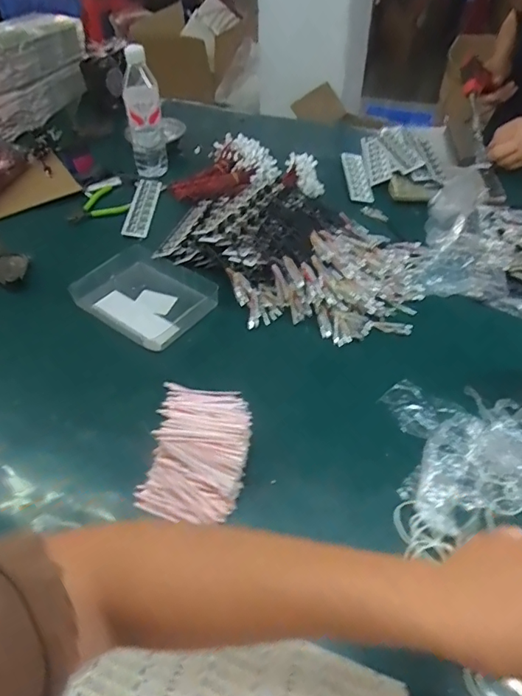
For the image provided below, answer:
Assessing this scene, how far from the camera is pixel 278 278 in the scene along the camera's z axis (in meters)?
0.690

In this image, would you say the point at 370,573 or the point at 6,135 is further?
the point at 6,135

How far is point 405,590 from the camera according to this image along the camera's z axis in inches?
11.79

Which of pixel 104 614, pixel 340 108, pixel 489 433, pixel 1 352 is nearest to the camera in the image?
pixel 104 614

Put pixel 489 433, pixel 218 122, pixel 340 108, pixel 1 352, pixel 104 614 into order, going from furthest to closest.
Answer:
pixel 340 108 → pixel 218 122 → pixel 1 352 → pixel 489 433 → pixel 104 614

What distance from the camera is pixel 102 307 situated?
71.4 centimetres

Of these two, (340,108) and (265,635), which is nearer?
(265,635)

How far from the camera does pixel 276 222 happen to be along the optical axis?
2.429 ft

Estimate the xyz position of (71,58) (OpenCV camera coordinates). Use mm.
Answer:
(-446, -680, 1131)

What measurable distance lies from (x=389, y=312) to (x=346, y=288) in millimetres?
72

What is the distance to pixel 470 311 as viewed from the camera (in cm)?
71.4

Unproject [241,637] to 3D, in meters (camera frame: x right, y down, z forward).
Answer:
(-0.012, 0.173, 0.287)

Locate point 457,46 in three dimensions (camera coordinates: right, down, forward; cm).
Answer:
(77.3, -118.8, 189.4)

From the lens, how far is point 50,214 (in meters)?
0.899

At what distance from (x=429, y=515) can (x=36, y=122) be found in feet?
3.927

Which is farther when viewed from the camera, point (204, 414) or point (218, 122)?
point (218, 122)

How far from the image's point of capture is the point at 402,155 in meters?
0.933

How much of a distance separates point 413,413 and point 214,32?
208.1 cm

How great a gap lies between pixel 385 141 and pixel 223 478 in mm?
797

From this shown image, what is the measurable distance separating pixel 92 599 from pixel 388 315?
539mm

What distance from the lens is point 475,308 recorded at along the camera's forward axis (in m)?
0.717

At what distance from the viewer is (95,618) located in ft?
0.882

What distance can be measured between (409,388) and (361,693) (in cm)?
33.7
